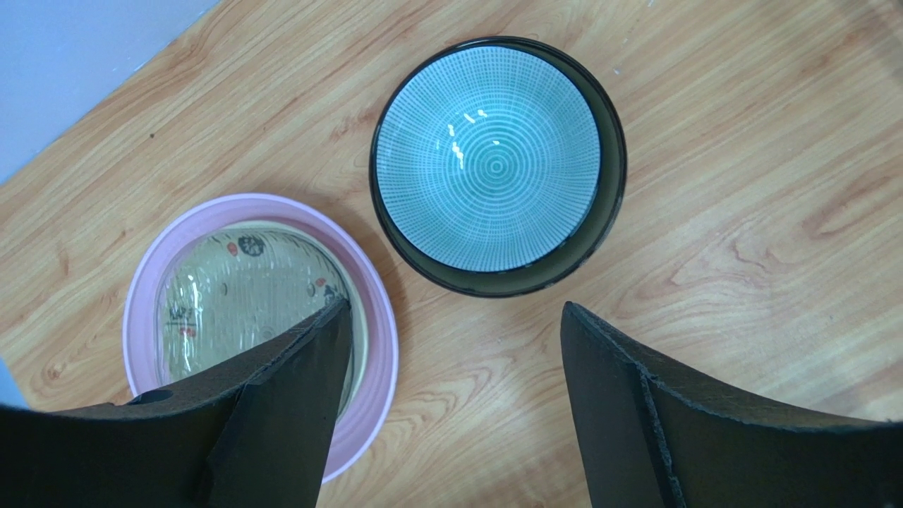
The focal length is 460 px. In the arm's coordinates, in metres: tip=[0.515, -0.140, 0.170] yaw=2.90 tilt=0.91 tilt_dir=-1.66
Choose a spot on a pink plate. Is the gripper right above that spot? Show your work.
Pink plate: at (227, 210)
Going straight down, the gripper lands at: (489, 299)
Offset right in the image ≈ -0.177 m
Offset up in the image ≈ 0.052 m
Image right, in the arm's axes = (cos(yaw), sin(yaw)) = (cos(2.90), sin(2.90)) = (-0.971, 0.239)
Image up, in the arm's axes = (-sin(yaw), cos(yaw)) = (-0.239, -0.971)
Move = offset right × image right + offset up × image up = -0.177 × (-0.971, 0.239) + 0.052 × (-0.239, -0.971) = (0.159, -0.093) m
Target = tip + move = (0.515, -0.140) + (0.159, -0.093) = (0.674, -0.233) m
Distance to move = √(0.159² + (-0.093)²) = 0.184 m
Lined up (within 0.02 m)? 0.184 ≥ 0.02, so no
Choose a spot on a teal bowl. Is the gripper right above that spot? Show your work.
Teal bowl: at (499, 149)
Going straight down, the gripper lands at: (489, 299)
Offset right in the image ≈ 0.001 m
Offset up in the image ≈ 0.086 m
Image right, in the arm's axes = (cos(yaw), sin(yaw)) = (cos(2.90), sin(2.90)) = (-0.971, 0.239)
Image up, in the arm's axes = (-sin(yaw), cos(yaw)) = (-0.239, -0.971)
Move = offset right × image right + offset up × image up = 0.001 × (-0.971, 0.239) + 0.086 × (-0.239, -0.971) = (-0.022, -0.083) m
Target = tip + move = (0.515, -0.140) + (-0.022, -0.083) = (0.493, -0.223) m
Distance to move = √((-0.022)² + (-0.083)²) = 0.086 m
Lined up (within 0.02 m)? 0.086 ≥ 0.02, so no
